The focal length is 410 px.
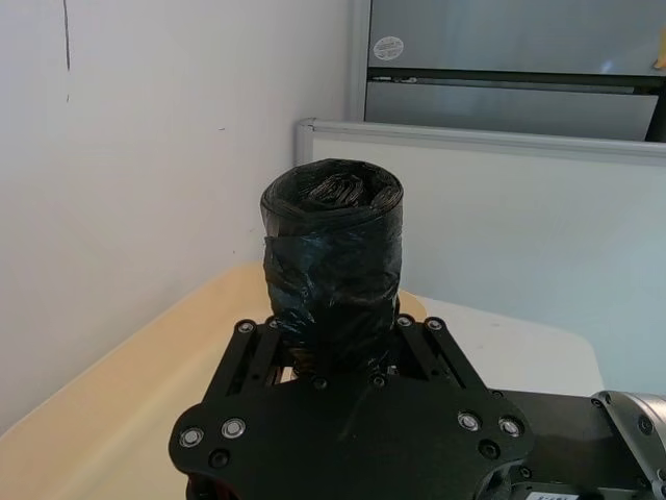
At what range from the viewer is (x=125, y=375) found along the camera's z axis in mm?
400

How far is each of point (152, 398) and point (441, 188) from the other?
1.814 ft

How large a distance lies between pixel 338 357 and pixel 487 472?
0.06 metres

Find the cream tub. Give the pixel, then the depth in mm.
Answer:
(126, 406), 397 mm

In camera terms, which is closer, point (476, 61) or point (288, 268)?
point (288, 268)

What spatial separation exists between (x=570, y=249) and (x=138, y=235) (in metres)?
0.68

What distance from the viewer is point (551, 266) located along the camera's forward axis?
722mm

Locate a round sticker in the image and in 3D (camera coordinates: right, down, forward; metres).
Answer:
(387,48), at (0.138, -0.506, 1.014)

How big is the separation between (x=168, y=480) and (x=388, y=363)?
306 millimetres

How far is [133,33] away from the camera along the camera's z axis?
0.36m

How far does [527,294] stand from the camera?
2.461 ft

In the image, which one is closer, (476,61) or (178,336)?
(178,336)

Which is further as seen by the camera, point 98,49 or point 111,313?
point 111,313

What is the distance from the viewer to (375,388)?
122 millimetres

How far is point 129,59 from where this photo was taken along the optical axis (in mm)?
363

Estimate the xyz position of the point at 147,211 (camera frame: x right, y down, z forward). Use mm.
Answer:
(-198, -43, 437)

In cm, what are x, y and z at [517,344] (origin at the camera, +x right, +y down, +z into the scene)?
(26.1, 13.0, 57.3)

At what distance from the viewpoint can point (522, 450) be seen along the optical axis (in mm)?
106

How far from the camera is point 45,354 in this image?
0.37 meters
